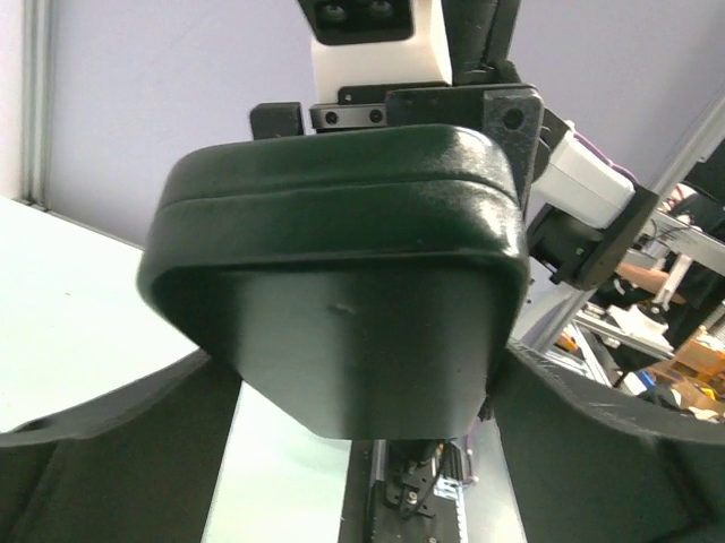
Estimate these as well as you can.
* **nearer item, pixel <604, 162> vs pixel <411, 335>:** pixel <411, 335>
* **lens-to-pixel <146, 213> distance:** 84.6 centimetres
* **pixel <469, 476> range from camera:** 64.6 centimetres
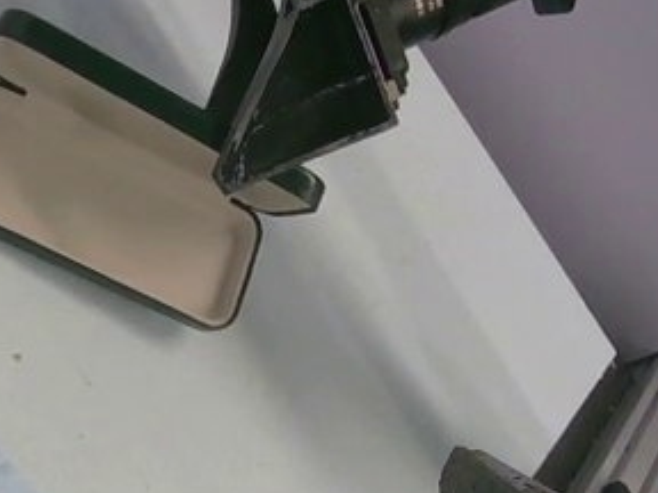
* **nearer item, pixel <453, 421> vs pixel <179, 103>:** pixel <179, 103>
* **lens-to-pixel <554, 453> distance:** 67.5 centimetres
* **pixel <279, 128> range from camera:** 39.3 centimetres
